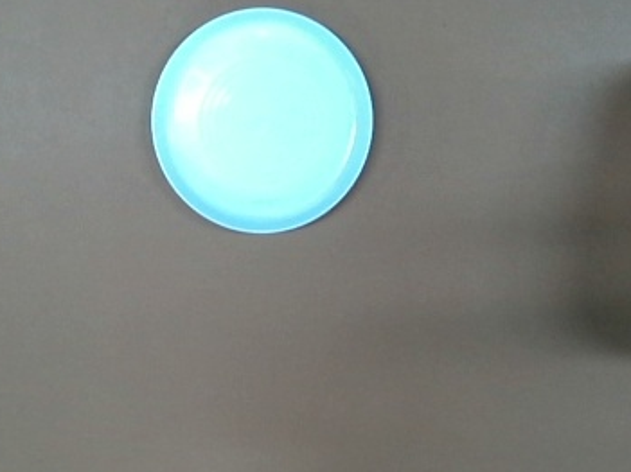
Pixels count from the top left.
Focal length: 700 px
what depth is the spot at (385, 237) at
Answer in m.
About 0.618 meters from the camera.
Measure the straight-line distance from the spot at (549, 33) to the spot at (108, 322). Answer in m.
Estimated: 0.455 meters.
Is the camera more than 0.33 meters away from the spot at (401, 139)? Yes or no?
yes
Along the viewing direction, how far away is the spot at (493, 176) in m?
I'd say 0.614 meters.
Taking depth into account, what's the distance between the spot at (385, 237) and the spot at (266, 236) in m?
~0.104 meters
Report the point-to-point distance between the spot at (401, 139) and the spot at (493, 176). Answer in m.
About 0.086 meters.
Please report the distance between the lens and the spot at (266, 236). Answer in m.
Depth: 0.616 meters.
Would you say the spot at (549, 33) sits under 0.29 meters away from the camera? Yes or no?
no
